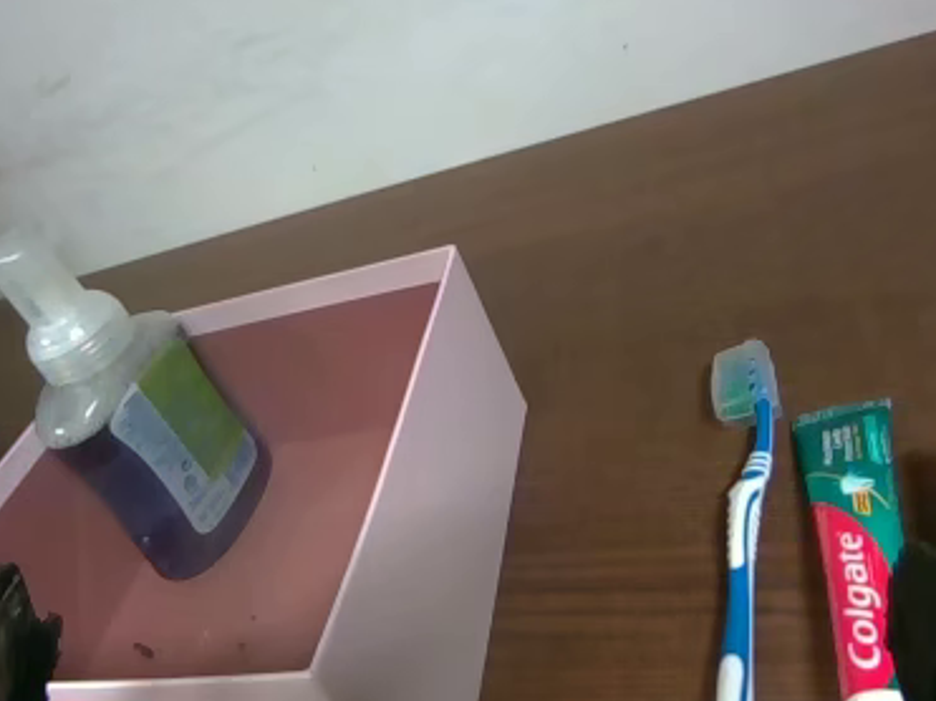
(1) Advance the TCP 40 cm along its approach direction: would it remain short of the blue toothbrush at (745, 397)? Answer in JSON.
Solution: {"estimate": false}
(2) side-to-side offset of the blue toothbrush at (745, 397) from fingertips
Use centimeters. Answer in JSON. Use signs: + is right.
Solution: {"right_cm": 12.3}
